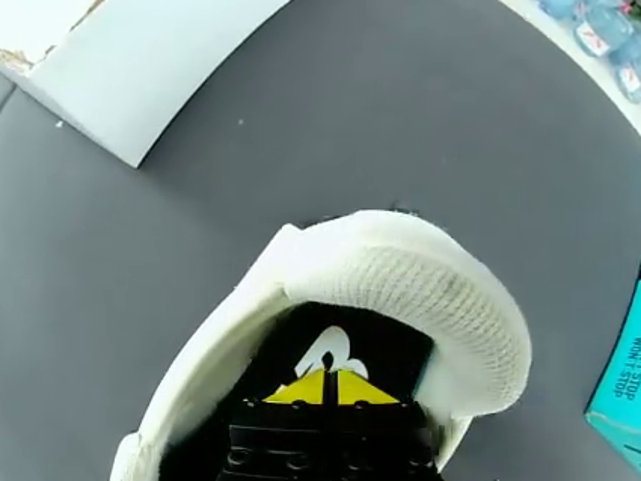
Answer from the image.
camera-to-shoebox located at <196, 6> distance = 17.7 centimeters
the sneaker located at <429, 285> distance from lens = 7.8 centimeters
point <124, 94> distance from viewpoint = 16.5 centimeters
